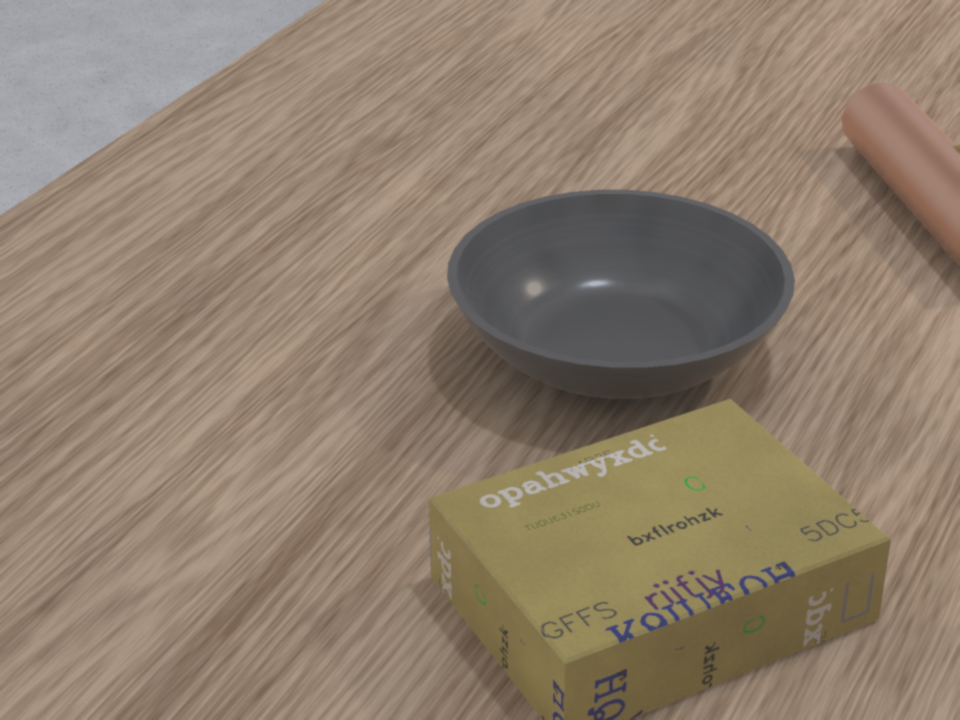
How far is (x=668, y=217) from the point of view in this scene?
590 millimetres

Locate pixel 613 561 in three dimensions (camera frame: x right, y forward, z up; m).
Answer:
(0.032, 0.440, -0.049)

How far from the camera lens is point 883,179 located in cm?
65.0

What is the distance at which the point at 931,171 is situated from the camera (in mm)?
615

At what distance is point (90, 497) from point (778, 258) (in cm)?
21.9

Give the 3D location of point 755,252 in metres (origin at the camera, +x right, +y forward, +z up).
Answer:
(0.087, 0.568, 0.034)

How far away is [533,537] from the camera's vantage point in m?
0.447

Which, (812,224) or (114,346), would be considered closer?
(114,346)

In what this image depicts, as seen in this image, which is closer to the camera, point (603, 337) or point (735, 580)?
point (735, 580)

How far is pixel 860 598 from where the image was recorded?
0.453 meters

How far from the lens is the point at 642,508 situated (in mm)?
457

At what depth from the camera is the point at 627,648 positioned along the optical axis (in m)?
0.419

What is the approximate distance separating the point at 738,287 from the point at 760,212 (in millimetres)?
79

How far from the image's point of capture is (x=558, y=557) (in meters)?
0.441

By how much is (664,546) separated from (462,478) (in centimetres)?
8.7

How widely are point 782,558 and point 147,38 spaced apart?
2.242 metres

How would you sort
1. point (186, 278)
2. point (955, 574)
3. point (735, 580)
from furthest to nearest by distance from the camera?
point (186, 278)
point (955, 574)
point (735, 580)
